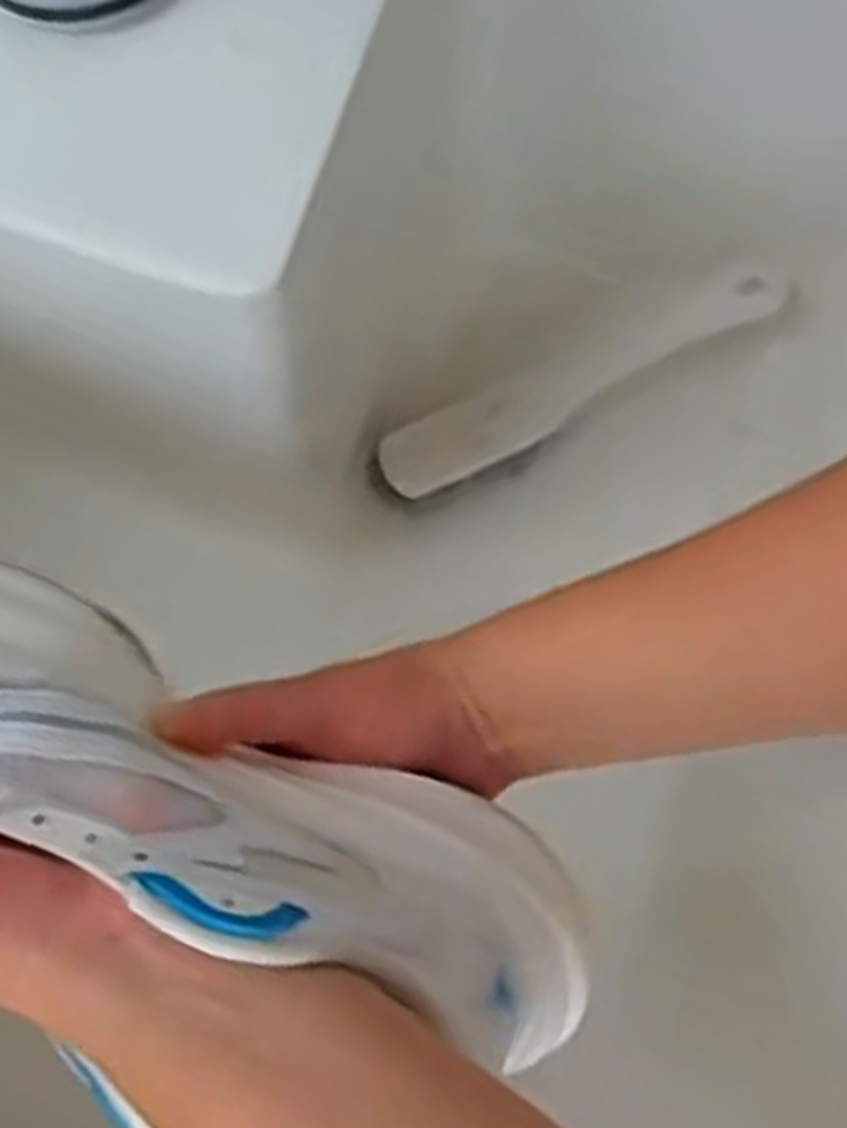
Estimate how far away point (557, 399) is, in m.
0.665
